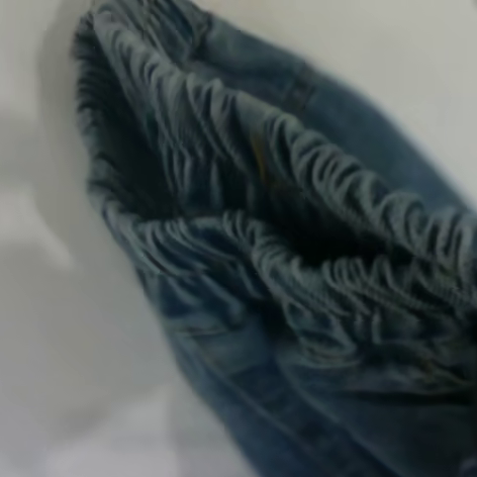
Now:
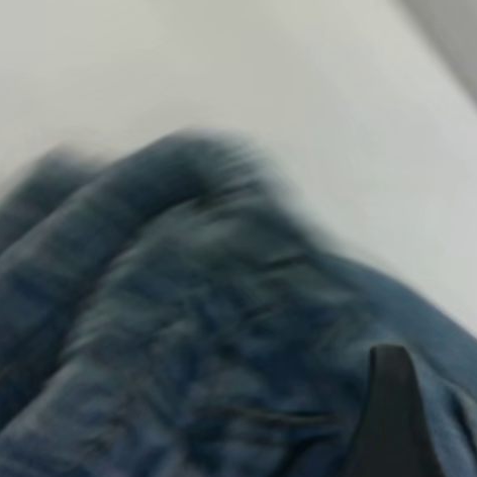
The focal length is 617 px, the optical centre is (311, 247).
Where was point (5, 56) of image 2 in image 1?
out of view
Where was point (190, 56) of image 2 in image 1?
out of view
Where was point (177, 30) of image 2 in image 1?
out of view
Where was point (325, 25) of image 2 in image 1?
out of view
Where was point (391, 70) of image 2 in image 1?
out of view
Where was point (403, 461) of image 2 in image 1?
on the gripper
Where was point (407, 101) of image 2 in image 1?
out of view
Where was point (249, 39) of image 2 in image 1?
out of view
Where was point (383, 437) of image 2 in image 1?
on the gripper
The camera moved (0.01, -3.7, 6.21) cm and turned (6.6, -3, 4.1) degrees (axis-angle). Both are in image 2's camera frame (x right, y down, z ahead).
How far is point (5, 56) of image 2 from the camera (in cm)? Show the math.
Match in image 1: out of view, so can't triangulate
Depth by eye ≈ 19.2 cm
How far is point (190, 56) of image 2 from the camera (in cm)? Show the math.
Match in image 1: out of view, so can't triangulate
Depth by eye ≈ 23.5 cm
